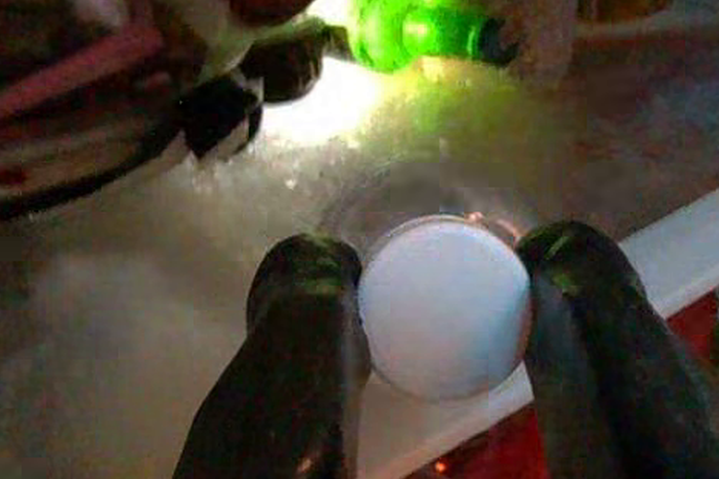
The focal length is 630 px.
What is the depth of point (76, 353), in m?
0.237
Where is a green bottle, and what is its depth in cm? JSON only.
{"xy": [414, 22], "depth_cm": 40.9}
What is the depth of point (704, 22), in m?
0.433
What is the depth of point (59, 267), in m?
0.288
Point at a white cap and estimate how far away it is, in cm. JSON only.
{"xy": [444, 304], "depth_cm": 9.2}
